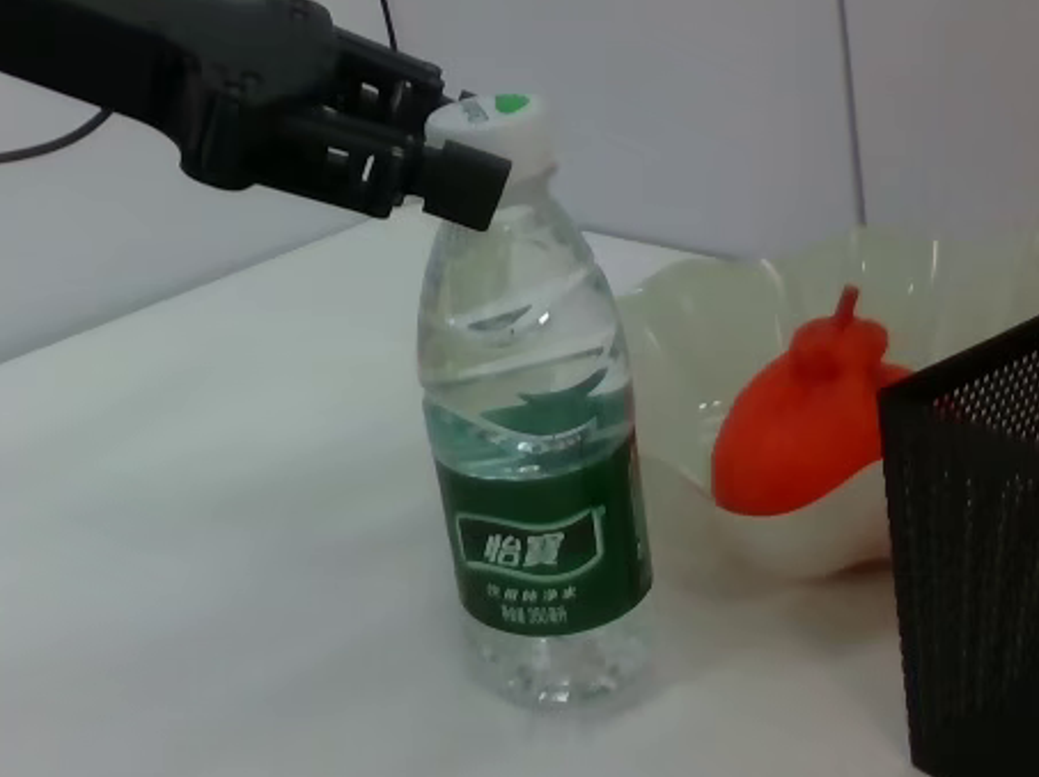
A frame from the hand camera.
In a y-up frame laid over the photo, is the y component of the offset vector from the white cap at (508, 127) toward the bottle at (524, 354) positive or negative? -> negative
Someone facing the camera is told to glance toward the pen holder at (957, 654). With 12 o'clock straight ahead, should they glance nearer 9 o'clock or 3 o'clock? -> 9 o'clock
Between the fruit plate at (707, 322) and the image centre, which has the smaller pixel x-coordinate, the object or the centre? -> the centre
